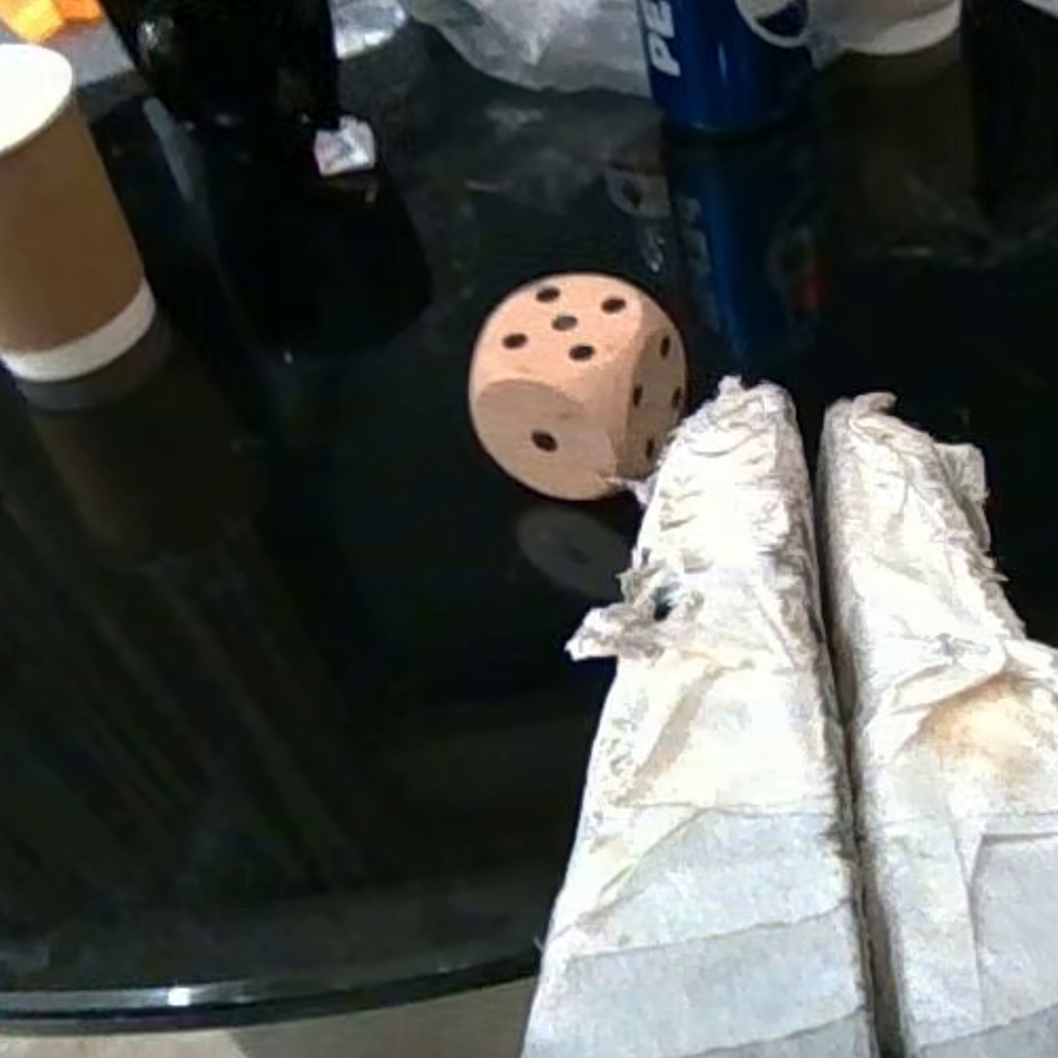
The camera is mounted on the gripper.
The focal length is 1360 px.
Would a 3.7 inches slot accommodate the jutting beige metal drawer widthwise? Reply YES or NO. Not in this picture.
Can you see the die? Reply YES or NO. YES.
